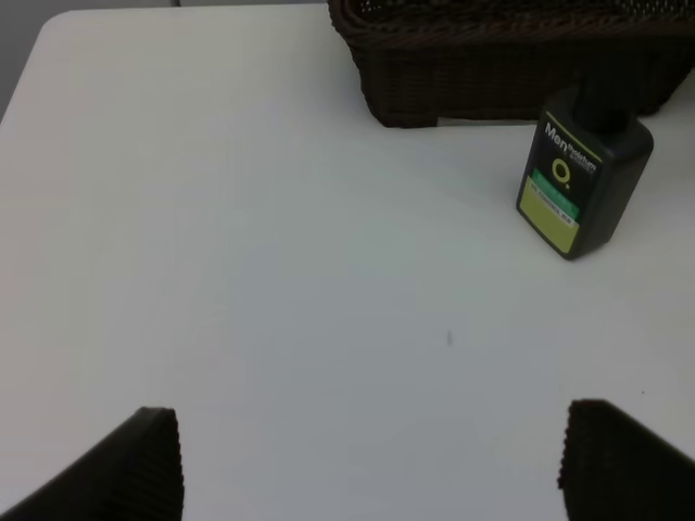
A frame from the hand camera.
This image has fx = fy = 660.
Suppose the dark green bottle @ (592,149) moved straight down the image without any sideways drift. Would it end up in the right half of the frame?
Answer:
Yes.
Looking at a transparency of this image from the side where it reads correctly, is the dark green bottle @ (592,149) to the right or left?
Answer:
Right.
